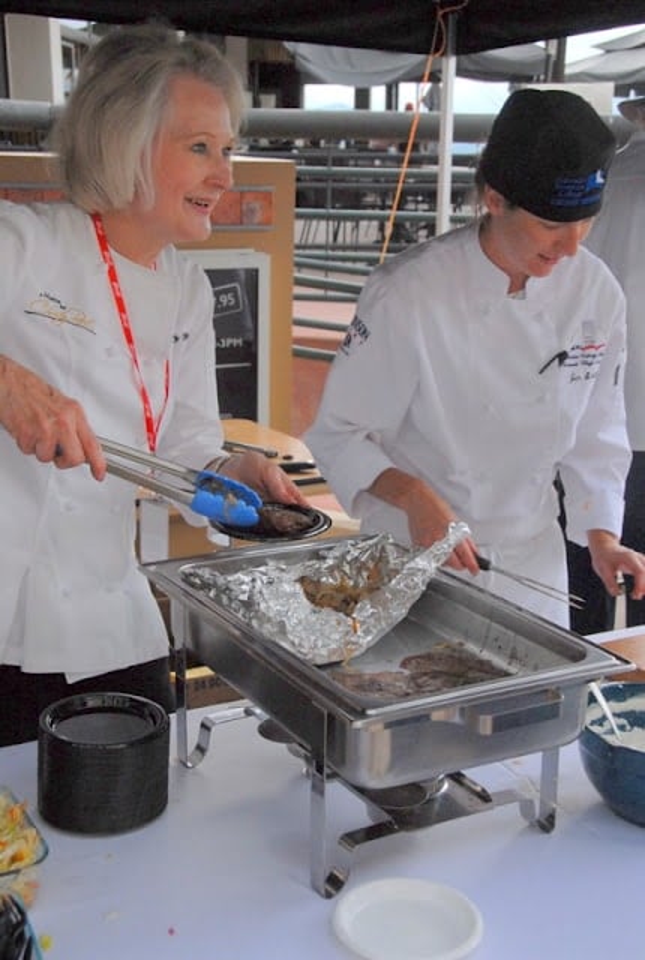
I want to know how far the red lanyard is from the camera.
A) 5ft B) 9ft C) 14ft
B
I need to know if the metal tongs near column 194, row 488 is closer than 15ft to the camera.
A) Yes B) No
A
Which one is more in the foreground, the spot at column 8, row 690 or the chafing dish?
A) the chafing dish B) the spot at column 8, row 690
A
